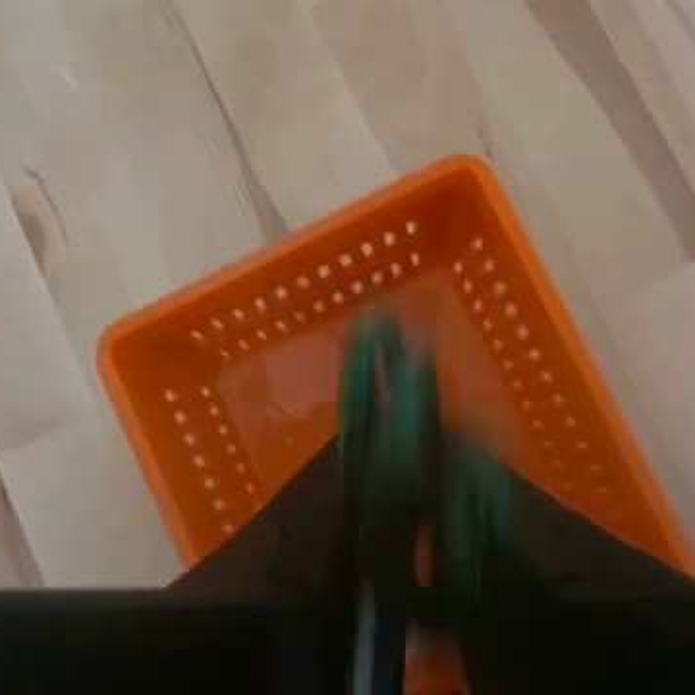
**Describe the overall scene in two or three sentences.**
An orange plastic basket with rows of small holes in its sides sits on a pale wood-look surface, seen from above. Blurry green gripper fingers and dark parts of the gripper reach in from the bottom of the view, covering part of the basket.

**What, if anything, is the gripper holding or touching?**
The gripper doesn't appear to be holding anything, though blur makes it hard to tell whether its fingers are touching anything.

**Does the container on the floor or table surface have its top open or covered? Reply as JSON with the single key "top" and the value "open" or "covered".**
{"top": "open"}

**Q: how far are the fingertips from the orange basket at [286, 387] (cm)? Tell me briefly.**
approx 11.9 cm

